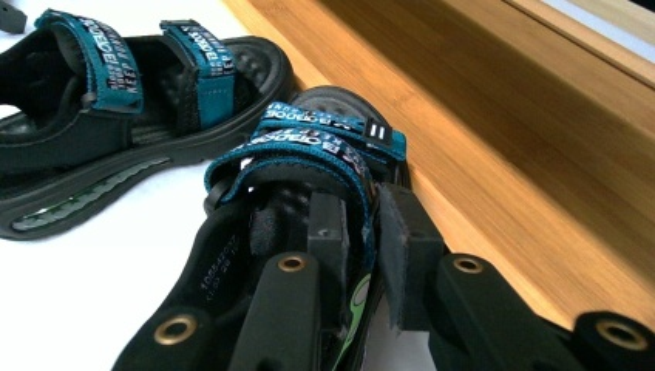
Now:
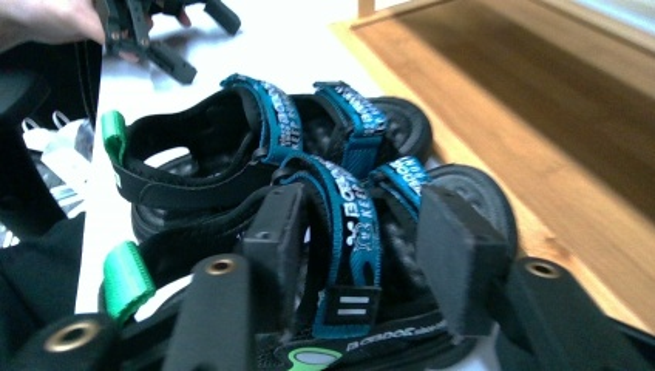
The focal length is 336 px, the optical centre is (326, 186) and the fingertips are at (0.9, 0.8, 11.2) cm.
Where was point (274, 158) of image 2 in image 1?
[106, 103]
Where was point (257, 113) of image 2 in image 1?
[77, 54]
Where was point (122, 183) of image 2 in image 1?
out of view
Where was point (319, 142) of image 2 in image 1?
[178, 90]
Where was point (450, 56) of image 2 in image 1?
out of view
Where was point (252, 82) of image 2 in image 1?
[68, 18]
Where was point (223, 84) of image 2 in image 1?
[37, 23]
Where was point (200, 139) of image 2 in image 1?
[30, 95]
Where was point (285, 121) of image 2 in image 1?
[113, 61]
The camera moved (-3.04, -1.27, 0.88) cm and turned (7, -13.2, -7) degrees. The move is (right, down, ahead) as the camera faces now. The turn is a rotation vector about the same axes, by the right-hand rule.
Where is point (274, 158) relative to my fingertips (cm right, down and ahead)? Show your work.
Same point in image 1: (106, 103)
Lens distortion: small
Corrected for the turn = (106, 103) rotated by (-7, 13.2, 7) degrees = (215, 134)
Disparity in x = 215 - 274 = -59 px
Pixels from centre = 215 - 326 = -111 px
Depth = (focal length · move right - pixels from centre · move ahead) / disparity = (336 · (-3.04) - (-111) · 0.88) / (-59) = (-1021.44 - (-97.68)) / (-59) = -923.76 / (-59) = 15.7 cm
Right of the camera = (x - centre x) · depth / focal length = (274 - 326) · 15.7 / 336 = -2.4 cm
Down from the camera = (y - centre y) · depth / focal length = (158 - 186) · 15.7 / 336 = -1.3 cm
From the fingertips = (right, down, depth) - fingertips = (-2.4, -1.3, 15.7) - (0.9, 0.8, 11.2) = (-3.3, -2.1, 4.5) cm
Is that point where the fingertips would close? no
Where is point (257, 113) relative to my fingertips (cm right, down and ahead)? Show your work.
Same point in image 1: (77, 54)
Lens distortion: small
Corrected for the turn = (77, 54) rotated by (-7, 13.2, 7) degrees = (200, 92)
Disparity in x = 200 - 257 = -57 px
Pixels from centre = 200 - 326 = -126 px
Depth = (focal length · move right - pixels from centre · move ahead) / disparity = (336 · (-3.04) - (-126) · 0.88) / (-57) = (-1021.44 - (-110.88)) / (-57) = -910.56 / (-57) = 16.0 cm
Right of the camera = (x - centre x) · depth / focal length = (257 - 326) · 16.0 / 336 = -3.3 cm
Down from the camera = (y - centre y) · depth / focal length = (113 - 186) · 16.0 / 336 = -3.5 cm
From the fingertips = (right, down, depth) - fingertips = (-3.3, -3.5, 16.0) - (0.9, 0.8, 11.2) = (-4.2, -4.3, 4.8) cm
Is that point where the fingertips would close? no
